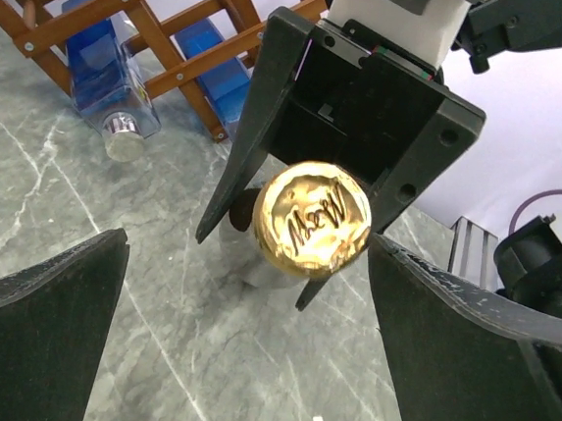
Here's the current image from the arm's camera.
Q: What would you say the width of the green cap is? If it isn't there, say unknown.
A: unknown
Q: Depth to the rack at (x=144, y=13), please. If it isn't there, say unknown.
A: approximately 0.436 meters
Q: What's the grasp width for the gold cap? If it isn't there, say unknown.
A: approximately 0.030 meters
